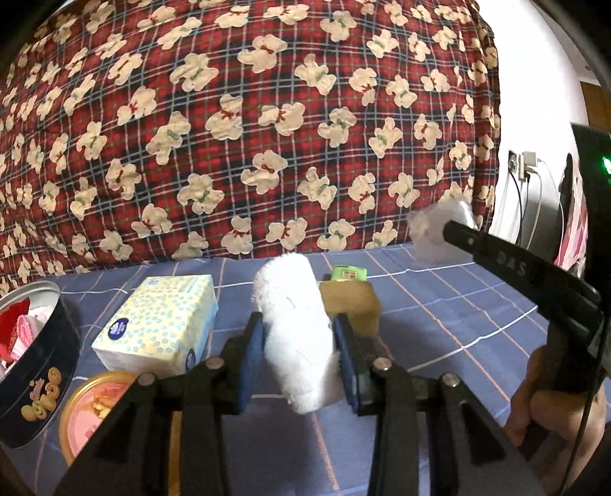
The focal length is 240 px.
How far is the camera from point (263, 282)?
11.8cm

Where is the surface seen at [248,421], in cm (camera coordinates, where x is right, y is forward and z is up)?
(-3.9, 14.6, -12.4)

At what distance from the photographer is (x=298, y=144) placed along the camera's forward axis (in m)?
0.348

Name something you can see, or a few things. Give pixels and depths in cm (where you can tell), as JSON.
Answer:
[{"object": "tan sponge", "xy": [359, 301], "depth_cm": 23.4}, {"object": "bear-print plaid blanket", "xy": [248, 133], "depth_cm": 31.9}, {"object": "blue checked cloth", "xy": [439, 335], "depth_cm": 22.7}, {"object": "rolled white fluffy towel", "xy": [295, 324], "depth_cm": 10.2}, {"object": "small green pack", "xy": [348, 273], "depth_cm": 31.4}, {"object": "dark round tin", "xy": [34, 367]}]

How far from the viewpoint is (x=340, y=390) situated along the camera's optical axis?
3.64 inches

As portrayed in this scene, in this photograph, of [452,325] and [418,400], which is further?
[452,325]

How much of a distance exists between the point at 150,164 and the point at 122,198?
7.9 centimetres

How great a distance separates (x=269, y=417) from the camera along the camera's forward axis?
0.151m

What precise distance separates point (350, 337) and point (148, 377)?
0.084 metres

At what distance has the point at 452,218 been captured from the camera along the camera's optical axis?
0.160 m

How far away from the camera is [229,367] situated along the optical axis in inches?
3.03

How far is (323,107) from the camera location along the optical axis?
0.326 meters

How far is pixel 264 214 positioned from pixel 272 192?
4.3 centimetres

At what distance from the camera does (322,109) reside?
32.7cm

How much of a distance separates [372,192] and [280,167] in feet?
0.605

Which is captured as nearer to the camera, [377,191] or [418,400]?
[418,400]

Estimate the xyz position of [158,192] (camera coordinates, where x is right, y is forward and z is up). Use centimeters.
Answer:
(-23.0, 32.2, 11.3)

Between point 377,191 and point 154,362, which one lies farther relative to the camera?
point 377,191
